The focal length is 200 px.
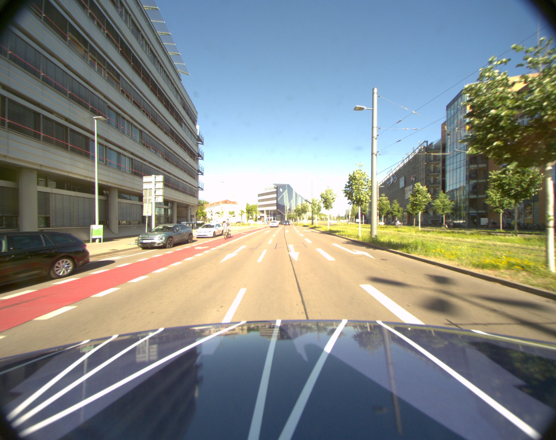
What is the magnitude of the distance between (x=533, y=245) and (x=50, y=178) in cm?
3034

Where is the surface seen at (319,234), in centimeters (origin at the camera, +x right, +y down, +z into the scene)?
(436, 135, 2090)

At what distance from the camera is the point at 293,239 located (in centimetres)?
1667

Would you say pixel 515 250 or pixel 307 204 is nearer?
pixel 515 250

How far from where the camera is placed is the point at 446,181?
55.1 meters

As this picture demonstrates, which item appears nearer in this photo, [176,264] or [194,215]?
[176,264]

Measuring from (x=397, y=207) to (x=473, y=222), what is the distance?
53.1 ft

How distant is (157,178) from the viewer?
15.8 m

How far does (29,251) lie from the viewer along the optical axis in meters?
5.47

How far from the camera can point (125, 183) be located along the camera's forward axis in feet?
55.3

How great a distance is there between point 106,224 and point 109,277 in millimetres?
13692

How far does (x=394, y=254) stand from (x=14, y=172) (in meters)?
19.5

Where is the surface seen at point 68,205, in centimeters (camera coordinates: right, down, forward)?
(-1413, -115, 1310)

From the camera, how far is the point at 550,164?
4.43 m

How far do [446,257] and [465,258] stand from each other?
22.8 inches

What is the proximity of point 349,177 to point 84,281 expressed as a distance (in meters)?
16.4

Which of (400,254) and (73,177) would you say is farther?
(73,177)

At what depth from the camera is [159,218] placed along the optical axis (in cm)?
2536

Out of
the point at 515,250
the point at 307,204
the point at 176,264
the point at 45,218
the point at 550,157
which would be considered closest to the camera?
the point at 550,157

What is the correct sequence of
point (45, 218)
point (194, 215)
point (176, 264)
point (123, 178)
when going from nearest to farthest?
point (176, 264)
point (45, 218)
point (123, 178)
point (194, 215)

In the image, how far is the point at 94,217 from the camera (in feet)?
49.6

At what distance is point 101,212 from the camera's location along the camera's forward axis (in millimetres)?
15773

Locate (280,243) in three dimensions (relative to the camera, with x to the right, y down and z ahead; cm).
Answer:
(13, 156, 1401)
